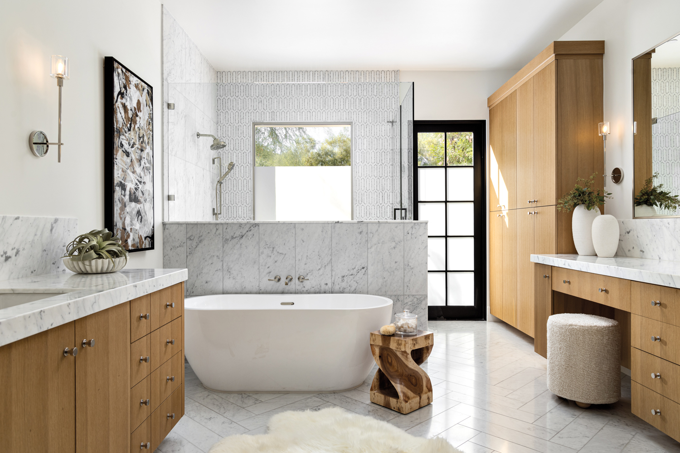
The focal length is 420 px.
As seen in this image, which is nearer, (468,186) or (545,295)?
(545,295)

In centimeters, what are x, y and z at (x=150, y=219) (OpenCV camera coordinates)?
(-134, -5, 297)

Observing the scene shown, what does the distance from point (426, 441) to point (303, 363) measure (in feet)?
2.93

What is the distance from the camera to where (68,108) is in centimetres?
204

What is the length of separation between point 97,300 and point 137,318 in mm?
319

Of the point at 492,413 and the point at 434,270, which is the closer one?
the point at 492,413

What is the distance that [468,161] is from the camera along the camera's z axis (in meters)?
4.73

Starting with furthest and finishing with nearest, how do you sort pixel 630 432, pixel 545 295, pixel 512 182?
pixel 512 182, pixel 545 295, pixel 630 432

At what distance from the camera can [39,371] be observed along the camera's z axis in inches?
40.6

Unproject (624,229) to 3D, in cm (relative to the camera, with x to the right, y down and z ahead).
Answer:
(200, 2, 295)

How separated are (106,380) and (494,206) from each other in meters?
4.03

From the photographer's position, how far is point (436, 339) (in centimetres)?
391

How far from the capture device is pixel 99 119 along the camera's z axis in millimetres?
2316

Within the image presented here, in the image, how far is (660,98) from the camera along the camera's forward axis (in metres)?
2.65

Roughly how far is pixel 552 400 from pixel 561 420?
0.28m

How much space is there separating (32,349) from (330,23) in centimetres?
328

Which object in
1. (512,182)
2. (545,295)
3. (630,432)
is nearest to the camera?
(630,432)

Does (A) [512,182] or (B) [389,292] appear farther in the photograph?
(A) [512,182]

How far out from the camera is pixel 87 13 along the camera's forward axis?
219 centimetres

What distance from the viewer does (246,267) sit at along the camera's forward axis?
3207 mm

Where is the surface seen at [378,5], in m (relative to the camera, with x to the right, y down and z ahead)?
(0.30, -1.71, 3.24)

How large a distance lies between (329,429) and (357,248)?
1.47m

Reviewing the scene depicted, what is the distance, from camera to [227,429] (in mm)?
2127
